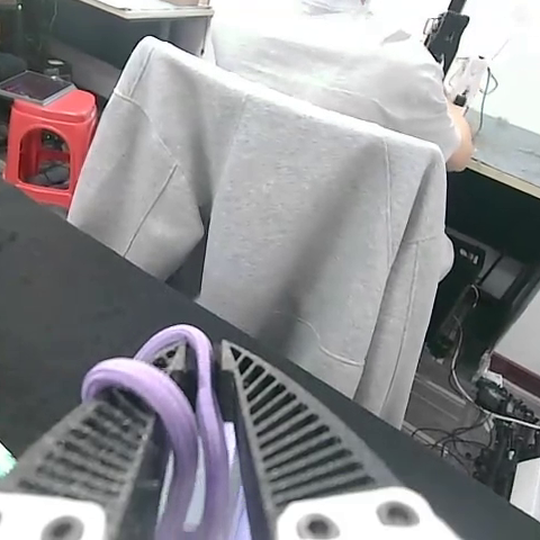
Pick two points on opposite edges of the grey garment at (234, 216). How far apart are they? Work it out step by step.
Actual span ≈ 49.3 cm
Opposite edges: (86, 160), (435, 292)
Span in pixels = √((435 − 86)² + (292 − 160)²) = 373 px
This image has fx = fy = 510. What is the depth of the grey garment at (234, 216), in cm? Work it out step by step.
Distance from the camera = focal length × actual span / span in pixels = 510 × 49.3 / 373 = 67.4 cm
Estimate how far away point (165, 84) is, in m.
0.643
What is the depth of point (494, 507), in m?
0.486
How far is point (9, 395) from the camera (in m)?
0.479
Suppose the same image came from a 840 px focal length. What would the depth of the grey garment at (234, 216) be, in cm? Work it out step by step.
Distance from the camera = focal length × actual span / span in pixels = 840 × 49.3 / 373 = 111.0 cm
